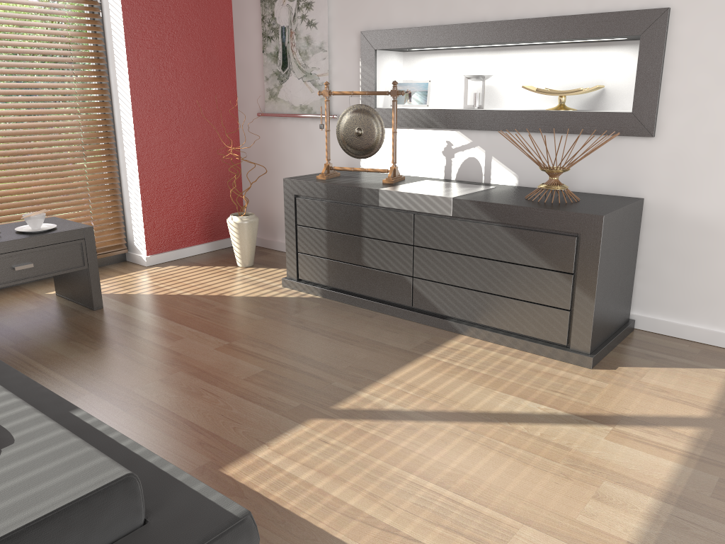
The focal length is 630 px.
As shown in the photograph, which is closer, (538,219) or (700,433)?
(700,433)

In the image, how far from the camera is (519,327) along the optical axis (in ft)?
8.68

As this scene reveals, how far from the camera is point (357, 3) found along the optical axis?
3485 millimetres

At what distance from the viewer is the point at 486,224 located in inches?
104

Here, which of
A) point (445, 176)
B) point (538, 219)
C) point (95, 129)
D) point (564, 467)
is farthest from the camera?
point (95, 129)

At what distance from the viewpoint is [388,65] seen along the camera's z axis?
357 cm

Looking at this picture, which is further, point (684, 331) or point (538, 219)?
point (684, 331)

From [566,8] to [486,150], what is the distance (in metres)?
0.73

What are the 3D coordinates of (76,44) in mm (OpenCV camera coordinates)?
(-1644, -1310, 3613)

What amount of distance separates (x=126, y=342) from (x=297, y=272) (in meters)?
1.02

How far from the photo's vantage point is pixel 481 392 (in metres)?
2.27

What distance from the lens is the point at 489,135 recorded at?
3153mm

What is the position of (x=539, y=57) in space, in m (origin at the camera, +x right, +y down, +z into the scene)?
(0.89, -1.08, 3.16)

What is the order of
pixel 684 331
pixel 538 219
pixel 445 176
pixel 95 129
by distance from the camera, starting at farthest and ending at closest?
1. pixel 95 129
2. pixel 445 176
3. pixel 684 331
4. pixel 538 219

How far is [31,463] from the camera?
1.30 metres

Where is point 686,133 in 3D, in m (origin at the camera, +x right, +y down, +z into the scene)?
(1.34, -0.57, 2.59)

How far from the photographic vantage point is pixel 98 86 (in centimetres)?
369

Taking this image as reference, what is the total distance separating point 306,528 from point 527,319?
141 cm

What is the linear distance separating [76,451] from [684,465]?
5.36 ft

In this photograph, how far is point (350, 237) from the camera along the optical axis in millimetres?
3141

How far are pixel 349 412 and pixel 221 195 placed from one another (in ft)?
8.41

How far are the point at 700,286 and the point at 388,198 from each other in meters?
1.41

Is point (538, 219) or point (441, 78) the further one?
point (441, 78)
